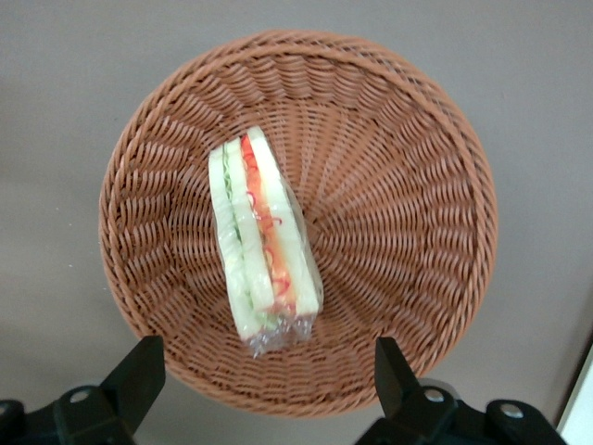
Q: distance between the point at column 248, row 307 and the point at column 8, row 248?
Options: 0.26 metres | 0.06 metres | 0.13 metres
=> 0.26 metres
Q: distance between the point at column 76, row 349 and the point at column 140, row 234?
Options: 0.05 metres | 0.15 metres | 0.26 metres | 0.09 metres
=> 0.15 metres
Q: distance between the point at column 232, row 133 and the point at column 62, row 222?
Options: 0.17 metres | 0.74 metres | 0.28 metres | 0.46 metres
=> 0.17 metres
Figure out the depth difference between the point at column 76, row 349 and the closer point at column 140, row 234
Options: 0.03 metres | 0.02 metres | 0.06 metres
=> 0.06 metres
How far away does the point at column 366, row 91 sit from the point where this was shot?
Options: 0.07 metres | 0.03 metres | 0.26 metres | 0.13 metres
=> 0.26 metres
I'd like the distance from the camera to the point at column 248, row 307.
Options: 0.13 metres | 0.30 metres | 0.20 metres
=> 0.20 metres
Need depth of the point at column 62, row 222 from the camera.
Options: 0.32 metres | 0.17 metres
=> 0.32 metres
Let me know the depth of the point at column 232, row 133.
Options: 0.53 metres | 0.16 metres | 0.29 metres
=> 0.29 metres
